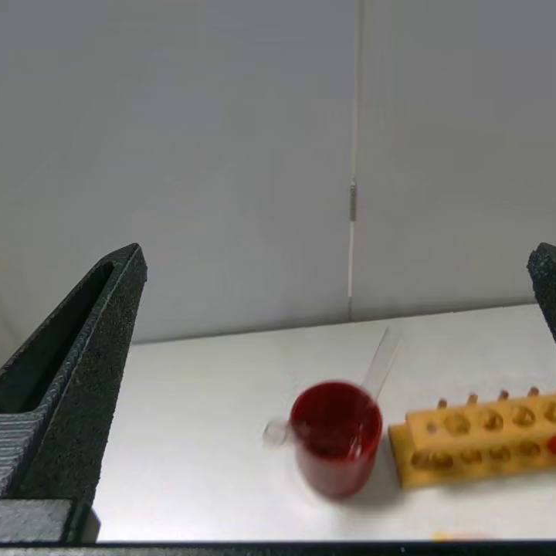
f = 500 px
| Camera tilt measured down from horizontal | 44° |
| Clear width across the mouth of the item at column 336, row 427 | 7.5 cm |
